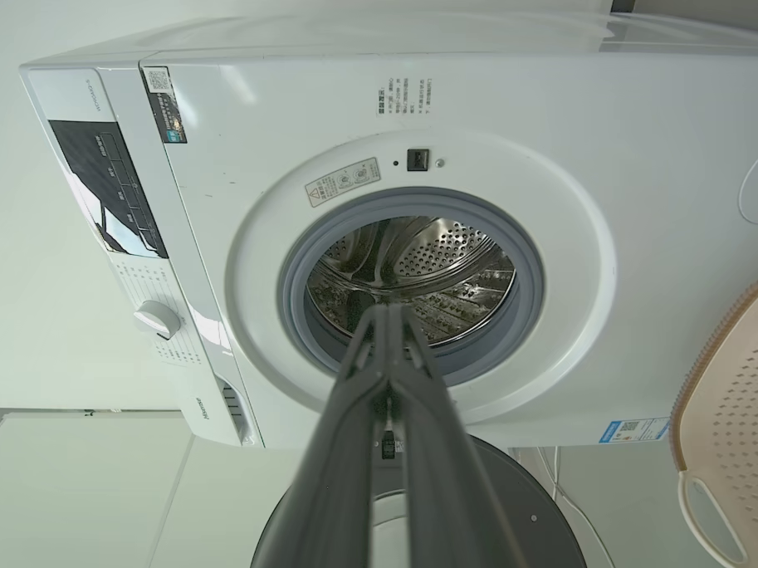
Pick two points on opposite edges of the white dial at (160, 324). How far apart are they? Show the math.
Actual span ≈ 5.5 cm
Opposite edges: (141, 305), (172, 336)
Apparent span = √((172 − 141)² + (336 − 305)²) = 44 px
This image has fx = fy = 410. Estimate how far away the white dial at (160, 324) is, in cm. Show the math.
Distance from the camera = focal length × actual span ÷ apparent span = 410 × 5.5 ÷ 44 = 51.2 cm
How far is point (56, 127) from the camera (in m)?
0.405
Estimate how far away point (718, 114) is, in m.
0.368
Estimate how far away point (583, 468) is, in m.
1.083
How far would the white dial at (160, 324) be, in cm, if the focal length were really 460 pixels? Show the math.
Distance from the camera = focal length × actual span ÷ apparent span = 460 × 5.5 ÷ 44 = 57.5 cm
